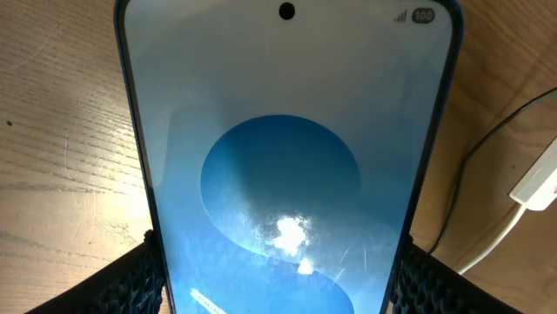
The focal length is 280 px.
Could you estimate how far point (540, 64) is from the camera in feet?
0.985

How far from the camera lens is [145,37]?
0.213 ft

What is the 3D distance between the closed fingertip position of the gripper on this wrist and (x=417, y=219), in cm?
32.6

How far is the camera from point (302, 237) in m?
0.084

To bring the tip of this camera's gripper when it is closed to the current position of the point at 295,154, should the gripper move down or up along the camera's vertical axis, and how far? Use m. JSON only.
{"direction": "up", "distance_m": 0.034}

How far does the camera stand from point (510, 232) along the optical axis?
0.453 metres

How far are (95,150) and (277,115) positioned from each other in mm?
198

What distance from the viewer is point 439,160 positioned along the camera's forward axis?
1.069 feet

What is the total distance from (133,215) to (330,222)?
22.1 centimetres

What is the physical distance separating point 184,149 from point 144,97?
0.053 ft

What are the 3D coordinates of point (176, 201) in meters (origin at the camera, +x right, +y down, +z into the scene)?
(-0.030, 0.012, 0.081)

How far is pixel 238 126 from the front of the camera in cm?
7.3

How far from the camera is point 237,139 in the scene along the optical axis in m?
0.074

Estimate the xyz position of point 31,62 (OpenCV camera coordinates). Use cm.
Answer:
(-15.6, -6.0, 17.5)

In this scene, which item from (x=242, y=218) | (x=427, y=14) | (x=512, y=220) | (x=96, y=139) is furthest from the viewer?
(x=512, y=220)

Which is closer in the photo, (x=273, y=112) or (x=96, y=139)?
(x=273, y=112)

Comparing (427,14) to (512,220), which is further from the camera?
(512,220)

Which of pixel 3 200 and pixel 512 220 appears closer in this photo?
pixel 3 200

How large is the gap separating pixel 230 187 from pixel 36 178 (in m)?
0.213

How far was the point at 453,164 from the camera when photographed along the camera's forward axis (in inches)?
13.23

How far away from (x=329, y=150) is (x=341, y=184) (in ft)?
0.035

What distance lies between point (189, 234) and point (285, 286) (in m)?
0.035

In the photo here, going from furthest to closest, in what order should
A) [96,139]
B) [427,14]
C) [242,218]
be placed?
1. [96,139]
2. [242,218]
3. [427,14]

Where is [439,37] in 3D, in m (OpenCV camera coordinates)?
(0.036, -0.027, 0.064)

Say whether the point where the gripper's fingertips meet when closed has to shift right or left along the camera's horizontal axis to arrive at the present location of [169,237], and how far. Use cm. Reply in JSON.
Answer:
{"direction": "left", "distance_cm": 3.3}

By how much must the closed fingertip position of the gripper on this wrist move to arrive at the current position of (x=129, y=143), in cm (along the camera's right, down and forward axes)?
(-11.6, -4.5, 12.2)

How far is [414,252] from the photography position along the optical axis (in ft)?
0.281
